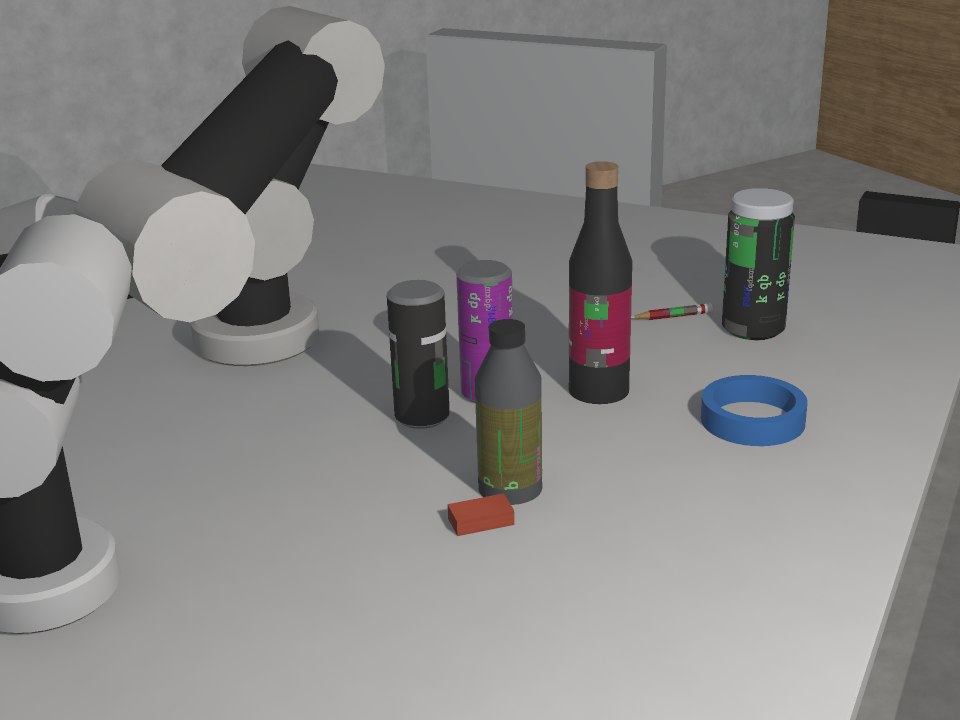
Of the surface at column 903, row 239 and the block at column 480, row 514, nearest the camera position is the block at column 480, row 514.
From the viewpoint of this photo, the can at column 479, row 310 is 1203 millimetres away.
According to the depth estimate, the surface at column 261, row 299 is 1340 millimetres from the camera.
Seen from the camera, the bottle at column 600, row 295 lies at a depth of 1194 millimetres.
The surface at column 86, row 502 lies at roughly 1109 millimetres from the camera.
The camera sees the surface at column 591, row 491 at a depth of 1101 millimetres.
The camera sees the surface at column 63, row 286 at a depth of 840 millimetres.
